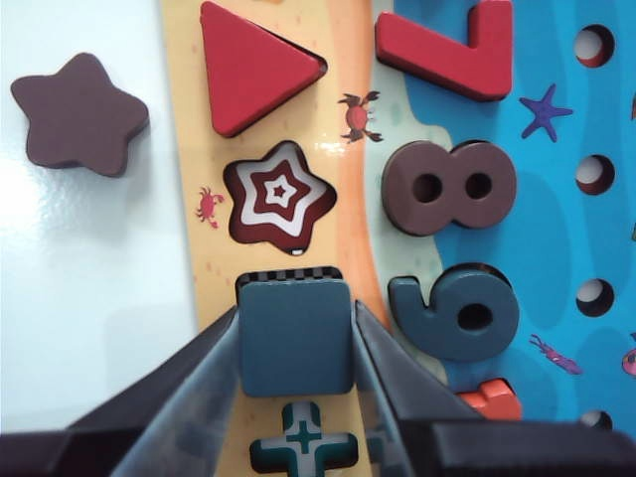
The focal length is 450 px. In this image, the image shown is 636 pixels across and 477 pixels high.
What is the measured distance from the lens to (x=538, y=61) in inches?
5.02

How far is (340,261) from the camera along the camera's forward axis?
0.134 meters

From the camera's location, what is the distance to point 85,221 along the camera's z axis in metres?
0.128

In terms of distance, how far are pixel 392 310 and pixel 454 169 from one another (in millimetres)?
44

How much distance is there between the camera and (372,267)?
13.4 centimetres

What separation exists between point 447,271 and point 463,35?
6.7 centimetres

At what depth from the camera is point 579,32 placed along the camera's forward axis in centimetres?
12.9

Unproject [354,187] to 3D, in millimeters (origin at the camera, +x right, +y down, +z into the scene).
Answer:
(9, -14, 131)

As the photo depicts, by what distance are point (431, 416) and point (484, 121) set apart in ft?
0.297

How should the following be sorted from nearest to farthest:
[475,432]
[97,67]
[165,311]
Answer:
[475,432] < [97,67] < [165,311]

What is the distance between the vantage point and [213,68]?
120 millimetres

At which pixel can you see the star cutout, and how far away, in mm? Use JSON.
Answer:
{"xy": [282, 207], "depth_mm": 135}

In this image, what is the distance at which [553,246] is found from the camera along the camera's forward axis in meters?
0.135

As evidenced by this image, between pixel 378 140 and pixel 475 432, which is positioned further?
pixel 378 140

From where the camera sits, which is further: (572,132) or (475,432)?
(572,132)

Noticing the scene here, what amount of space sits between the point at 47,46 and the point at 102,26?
0.60 inches

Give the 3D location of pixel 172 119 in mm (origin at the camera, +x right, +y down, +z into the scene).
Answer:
(-44, -34, 131)

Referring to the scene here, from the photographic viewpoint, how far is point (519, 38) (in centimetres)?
12.6

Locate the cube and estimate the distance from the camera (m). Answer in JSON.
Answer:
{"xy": [296, 335], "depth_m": 0.120}
